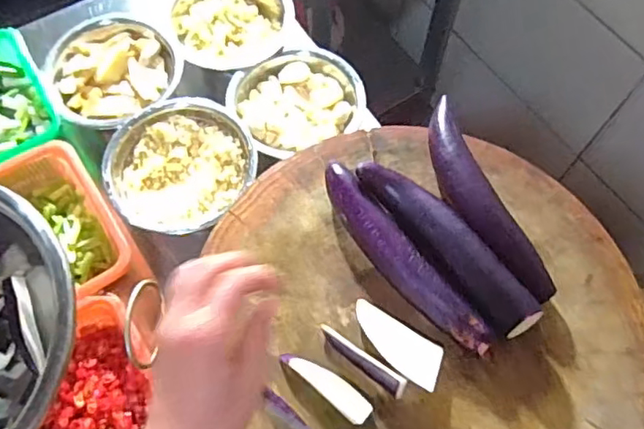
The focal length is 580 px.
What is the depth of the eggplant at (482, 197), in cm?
54.7
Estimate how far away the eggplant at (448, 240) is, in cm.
52.9
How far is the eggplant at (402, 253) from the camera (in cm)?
52.5
